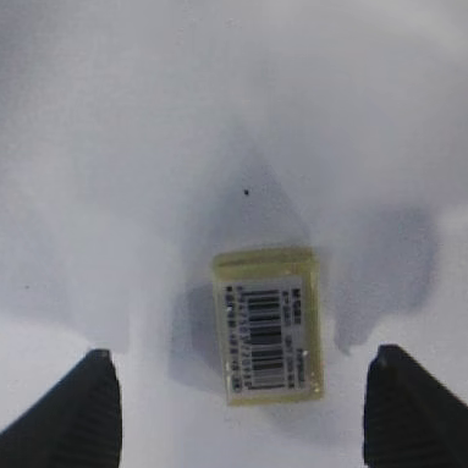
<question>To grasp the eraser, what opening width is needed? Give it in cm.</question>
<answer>2.1 cm wide.</answer>
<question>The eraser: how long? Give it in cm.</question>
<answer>I make the eraser about 3.3 cm.</answer>
